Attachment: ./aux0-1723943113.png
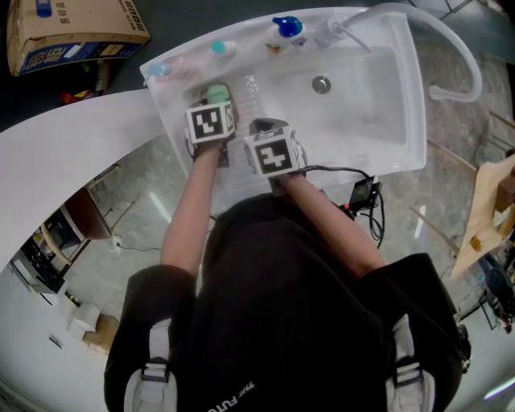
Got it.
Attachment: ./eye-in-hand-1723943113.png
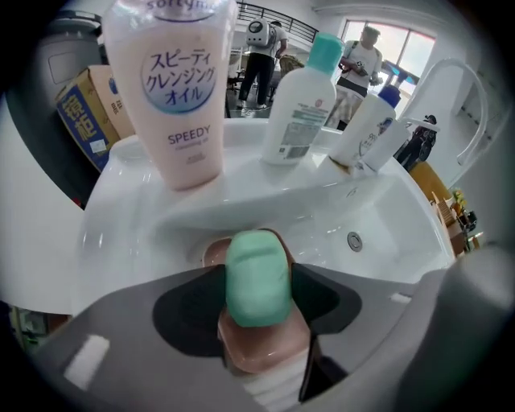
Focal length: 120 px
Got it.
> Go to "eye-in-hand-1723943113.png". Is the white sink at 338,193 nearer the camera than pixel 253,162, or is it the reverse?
pixel 253,162
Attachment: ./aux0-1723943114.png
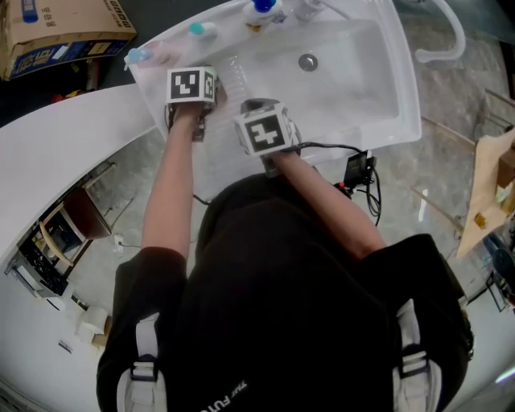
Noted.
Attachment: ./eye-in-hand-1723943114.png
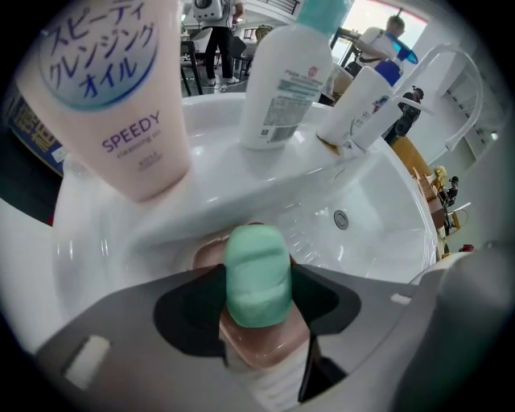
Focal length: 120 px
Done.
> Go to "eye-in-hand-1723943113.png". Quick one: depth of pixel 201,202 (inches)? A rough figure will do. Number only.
4
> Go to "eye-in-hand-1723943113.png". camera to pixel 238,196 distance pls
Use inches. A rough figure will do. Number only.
4
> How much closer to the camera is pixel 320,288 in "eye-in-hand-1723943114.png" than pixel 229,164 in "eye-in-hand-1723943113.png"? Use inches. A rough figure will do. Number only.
3
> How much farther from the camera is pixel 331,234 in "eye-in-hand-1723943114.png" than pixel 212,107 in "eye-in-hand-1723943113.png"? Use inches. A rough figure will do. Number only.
9
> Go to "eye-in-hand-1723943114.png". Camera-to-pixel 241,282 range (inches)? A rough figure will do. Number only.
3
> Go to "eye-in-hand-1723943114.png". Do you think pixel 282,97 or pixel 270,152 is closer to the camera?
pixel 282,97
